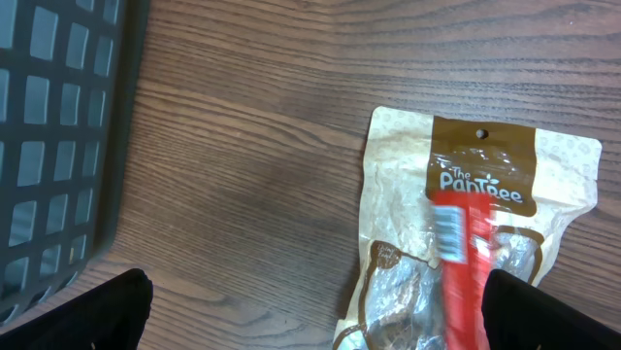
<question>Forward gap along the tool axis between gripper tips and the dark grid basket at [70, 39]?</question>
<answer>0.131 m.</answer>
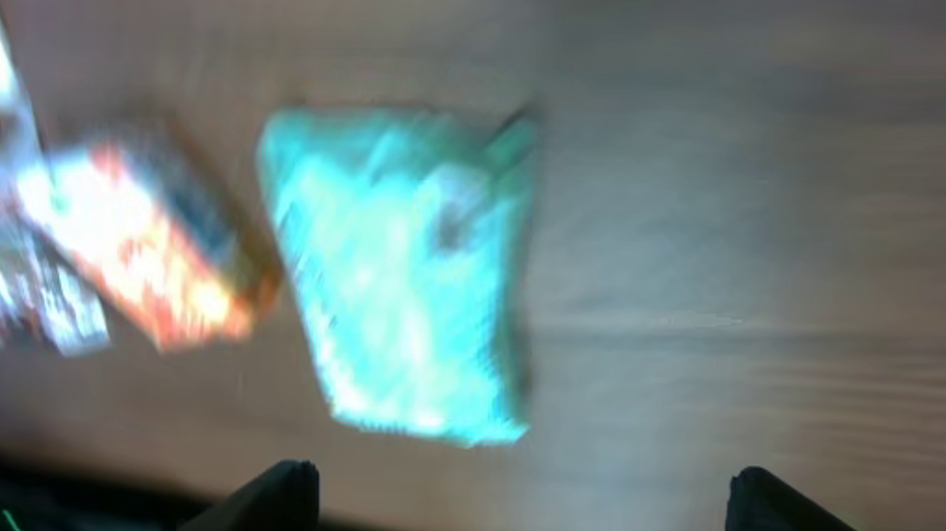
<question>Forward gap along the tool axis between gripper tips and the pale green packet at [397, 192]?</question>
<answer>0.122 m.</answer>
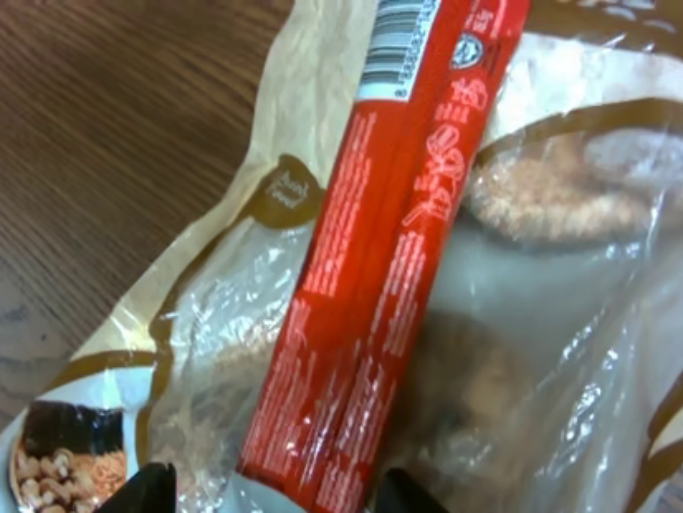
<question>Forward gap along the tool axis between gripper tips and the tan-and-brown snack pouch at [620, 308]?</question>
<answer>0.022 m.</answer>
